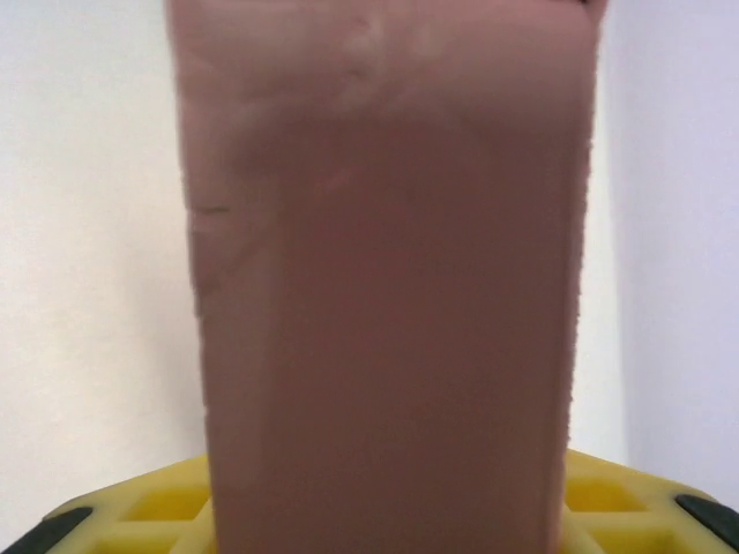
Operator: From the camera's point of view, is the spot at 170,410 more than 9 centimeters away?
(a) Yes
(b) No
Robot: (a)
